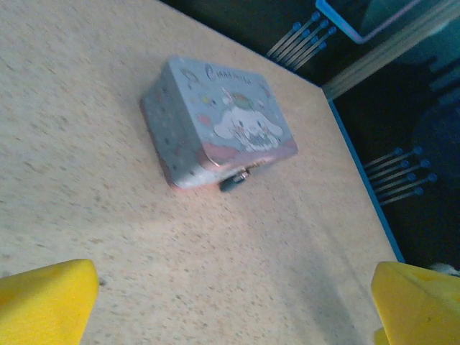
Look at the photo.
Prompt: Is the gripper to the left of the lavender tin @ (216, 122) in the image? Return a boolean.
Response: False

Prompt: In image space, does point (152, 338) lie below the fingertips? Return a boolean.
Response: True

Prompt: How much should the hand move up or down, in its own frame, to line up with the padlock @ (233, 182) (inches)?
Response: 3.8 inches down

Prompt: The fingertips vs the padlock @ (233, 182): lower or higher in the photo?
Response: Lower

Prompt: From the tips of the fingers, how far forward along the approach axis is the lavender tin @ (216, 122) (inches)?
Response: 8.5 inches

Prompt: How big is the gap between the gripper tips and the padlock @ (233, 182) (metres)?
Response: 0.255 metres

